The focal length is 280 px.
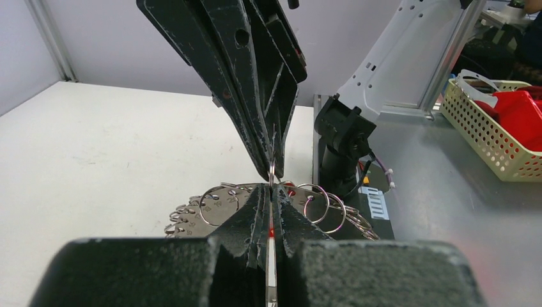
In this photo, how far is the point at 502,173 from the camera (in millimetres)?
535

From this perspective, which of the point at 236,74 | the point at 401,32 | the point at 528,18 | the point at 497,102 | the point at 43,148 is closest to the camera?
the point at 236,74

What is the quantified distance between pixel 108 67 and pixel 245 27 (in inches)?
30.89

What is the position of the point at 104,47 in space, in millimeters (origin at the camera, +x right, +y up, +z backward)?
(-455, 290, -733)

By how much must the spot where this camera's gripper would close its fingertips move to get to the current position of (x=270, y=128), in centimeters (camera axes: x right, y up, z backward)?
(-0.1, 3.5, -2.4)

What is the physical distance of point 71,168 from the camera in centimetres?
49.8

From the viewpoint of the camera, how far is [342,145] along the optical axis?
0.43 meters

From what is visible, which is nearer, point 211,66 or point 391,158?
point 211,66

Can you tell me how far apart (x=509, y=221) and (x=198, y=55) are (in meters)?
0.56

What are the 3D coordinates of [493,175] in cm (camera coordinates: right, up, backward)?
(43.8, -4.0, -54.9)

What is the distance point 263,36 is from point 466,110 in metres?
0.62

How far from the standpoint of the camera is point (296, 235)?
80mm

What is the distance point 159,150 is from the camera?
0.55m

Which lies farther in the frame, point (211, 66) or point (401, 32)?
point (401, 32)

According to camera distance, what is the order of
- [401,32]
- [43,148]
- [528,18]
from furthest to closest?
[528,18]
[43,148]
[401,32]

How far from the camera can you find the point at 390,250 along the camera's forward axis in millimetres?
33

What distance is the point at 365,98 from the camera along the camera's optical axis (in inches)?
16.27

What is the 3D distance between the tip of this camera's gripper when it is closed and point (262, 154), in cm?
2.5

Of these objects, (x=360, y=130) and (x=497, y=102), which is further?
(x=497, y=102)

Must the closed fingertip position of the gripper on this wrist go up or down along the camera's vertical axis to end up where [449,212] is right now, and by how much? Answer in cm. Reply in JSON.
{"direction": "down", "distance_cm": 7.9}

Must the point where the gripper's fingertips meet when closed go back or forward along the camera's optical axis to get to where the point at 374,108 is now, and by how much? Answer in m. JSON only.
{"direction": "forward", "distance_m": 0.270}

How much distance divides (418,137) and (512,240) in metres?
0.28

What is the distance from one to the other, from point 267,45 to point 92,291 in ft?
0.58

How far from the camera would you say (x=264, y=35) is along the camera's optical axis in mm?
178

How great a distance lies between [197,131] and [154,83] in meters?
0.29

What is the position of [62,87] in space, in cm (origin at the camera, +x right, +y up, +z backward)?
(-55.7, 17.9, -72.0)

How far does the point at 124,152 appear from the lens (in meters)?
0.54
